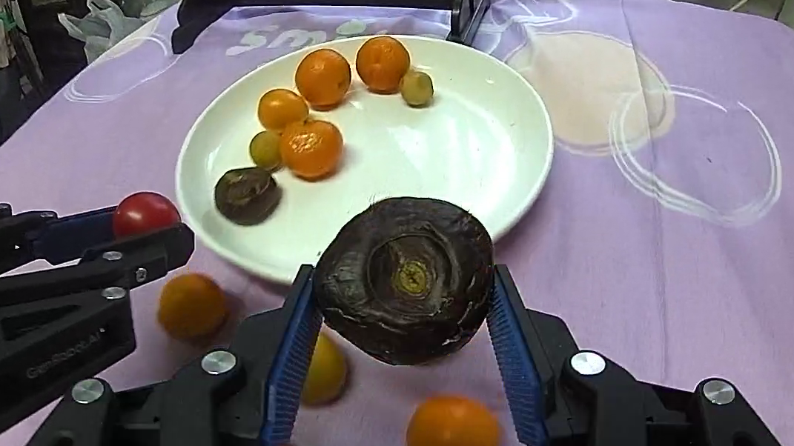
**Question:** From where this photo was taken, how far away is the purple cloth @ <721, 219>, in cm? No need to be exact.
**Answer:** 24 cm.

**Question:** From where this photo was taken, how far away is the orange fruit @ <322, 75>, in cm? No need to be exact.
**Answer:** 35 cm.

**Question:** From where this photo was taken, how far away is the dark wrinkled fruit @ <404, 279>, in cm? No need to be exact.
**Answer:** 11 cm.

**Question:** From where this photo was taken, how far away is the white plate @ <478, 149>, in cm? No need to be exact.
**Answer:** 32 cm.

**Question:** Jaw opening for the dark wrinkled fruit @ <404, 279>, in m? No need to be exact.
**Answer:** roughly 0.04 m

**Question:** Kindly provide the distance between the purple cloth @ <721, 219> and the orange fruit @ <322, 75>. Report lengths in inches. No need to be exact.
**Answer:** Roughly 12 in.

